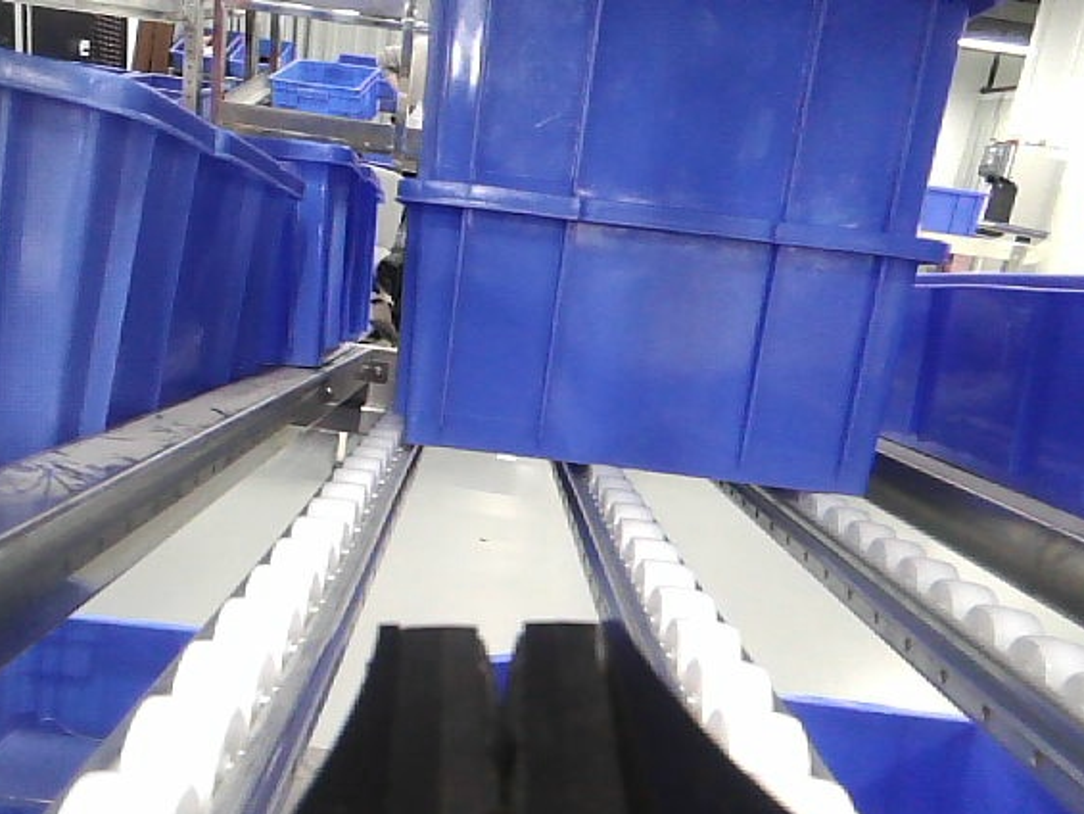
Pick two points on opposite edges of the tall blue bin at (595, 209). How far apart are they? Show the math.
Real span ~ 32.3 cm
Edges: (404, 187), (941, 251)
Span in pixels = sqrt((941 - 404)**2 + (251 - 187)**2) = 541 px
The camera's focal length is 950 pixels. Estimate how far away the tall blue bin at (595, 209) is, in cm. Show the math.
Distance from the camera = focal length * real span / span in pixels = 950 * 32.3 / 541 = 56.7 cm
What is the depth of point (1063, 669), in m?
0.377
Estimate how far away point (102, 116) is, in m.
0.373
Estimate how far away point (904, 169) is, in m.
0.598
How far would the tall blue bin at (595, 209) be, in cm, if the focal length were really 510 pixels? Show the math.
Distance from the camera = focal length * real span / span in pixels = 510 * 32.3 / 541 = 30.4 cm
